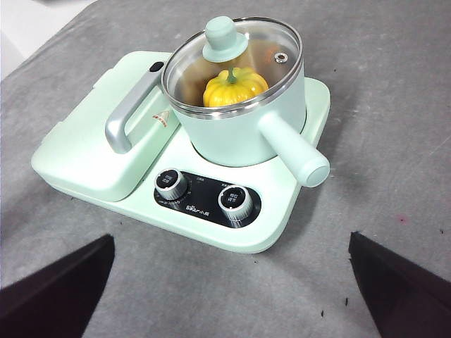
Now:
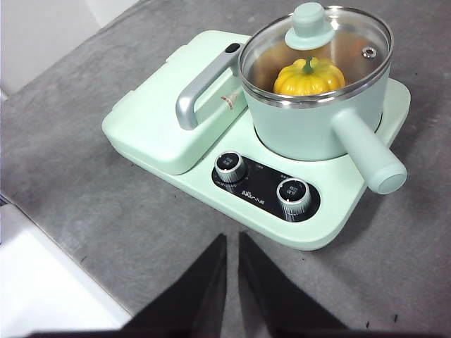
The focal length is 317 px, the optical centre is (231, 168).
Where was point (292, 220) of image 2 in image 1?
[238, 226]
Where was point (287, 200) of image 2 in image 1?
[230, 207]
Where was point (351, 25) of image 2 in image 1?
[262, 33]
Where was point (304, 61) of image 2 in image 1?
[227, 72]
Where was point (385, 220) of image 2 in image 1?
[325, 210]
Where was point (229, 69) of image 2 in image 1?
[156, 87]
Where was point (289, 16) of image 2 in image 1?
[203, 32]
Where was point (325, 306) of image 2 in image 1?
[282, 304]
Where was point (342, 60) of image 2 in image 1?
[262, 67]
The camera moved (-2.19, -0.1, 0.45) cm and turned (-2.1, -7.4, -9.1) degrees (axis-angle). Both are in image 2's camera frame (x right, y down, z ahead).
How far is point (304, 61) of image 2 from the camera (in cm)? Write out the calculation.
Match in image 1: (227, 72)
Lens distortion: small
With the camera's turn undone = (227, 72) rotated by (2.1, 7.4, 9.1) degrees = (285, 62)
Parallax in x = 285 - 304 = -19 px
Pixels from centre = 285 - 231 = 54 px
Depth = (focal length · move right - pixels from centre · move ahead) / parallax = (317 · (-2.19) - 54 · 0.45) / (-19) = (-694.23 - 24.3) / (-19) = -718.53 / (-19) = 37.8 cm
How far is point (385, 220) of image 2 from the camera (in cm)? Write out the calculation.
Match in image 1: (325, 210)
Lens distortion: small
With the camera's turn undone = (325, 210) rotated by (2.1, 7.4, 9.1) degrees = (363, 218)
Parallax in x = 363 - 385 = -22 px
Pixels from centre = 363 - 231 = 132 px
Depth = (focal length · move right - pixels from centre · move ahead) / parallax = (317 · (-2.19) - 132 · 0.45) / (-22) = (-694.23 - 59.4) / (-22) = -753.63 / (-22) = 34.3 cm
